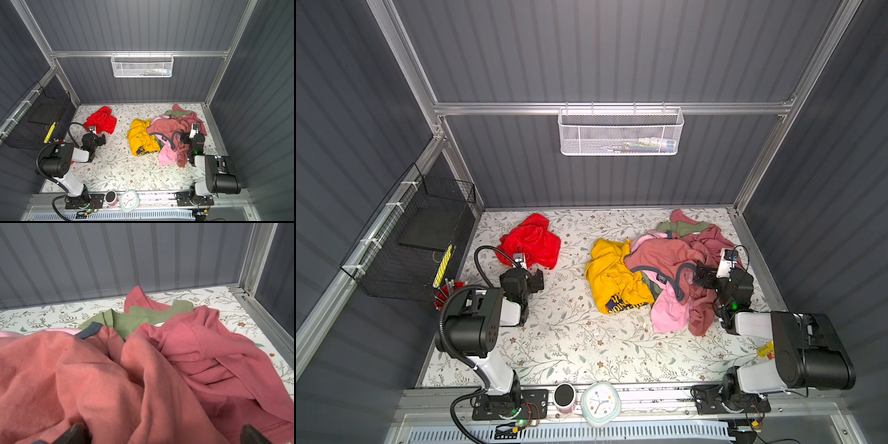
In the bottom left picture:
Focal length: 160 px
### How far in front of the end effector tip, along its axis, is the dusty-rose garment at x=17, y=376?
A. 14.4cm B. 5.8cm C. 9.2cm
B.

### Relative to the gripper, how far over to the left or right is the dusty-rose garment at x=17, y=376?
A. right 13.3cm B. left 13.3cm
B.

